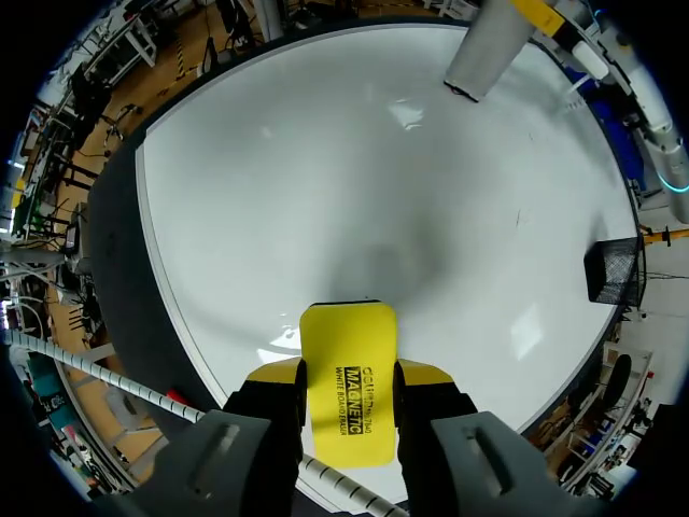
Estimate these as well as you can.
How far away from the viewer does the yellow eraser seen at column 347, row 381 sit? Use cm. 10.4
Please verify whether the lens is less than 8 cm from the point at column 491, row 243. no
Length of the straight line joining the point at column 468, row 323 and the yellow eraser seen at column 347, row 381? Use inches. 5.0
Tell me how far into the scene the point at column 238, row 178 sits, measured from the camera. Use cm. 17.1
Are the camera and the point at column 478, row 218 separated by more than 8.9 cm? yes
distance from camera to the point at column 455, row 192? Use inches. 7.0
